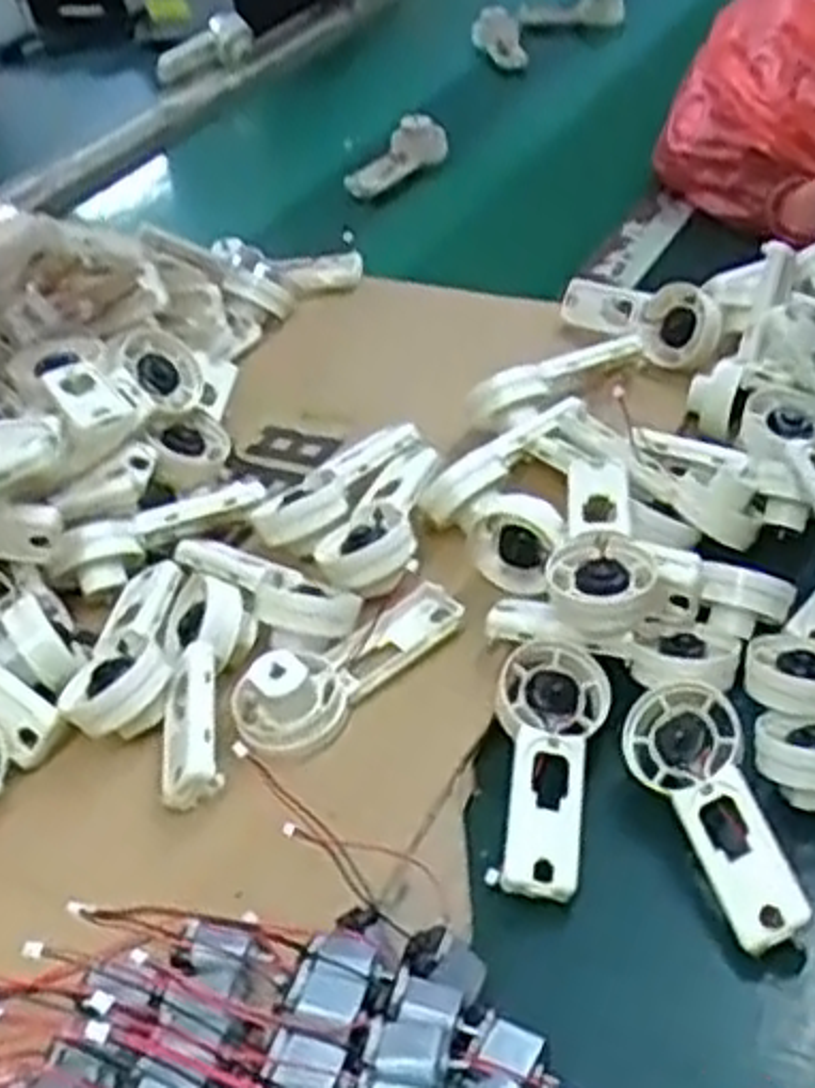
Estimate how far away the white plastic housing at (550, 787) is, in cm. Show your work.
Edge pixels: (561, 640), (515, 896)
True span ≈ 8.9 cm
Apparent span = √((561 − 515)² + (896 − 640)²) = 260 px
Focal length ≈ 1220 px
Distance = focal length × true span ÷ apparent span = 1220 × 8.9 ÷ 260 = 41.8 cm
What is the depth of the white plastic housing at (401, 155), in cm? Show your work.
Edge pixels: (435, 119), (358, 200)
True span ≈ 7.5 cm
Apparent span = √((435 − 358)² + (200 − 119)²) = 112 px
Distance = focal length × true span ÷ apparent span = 1220 × 7.5 ÷ 112 = 81.7 cm
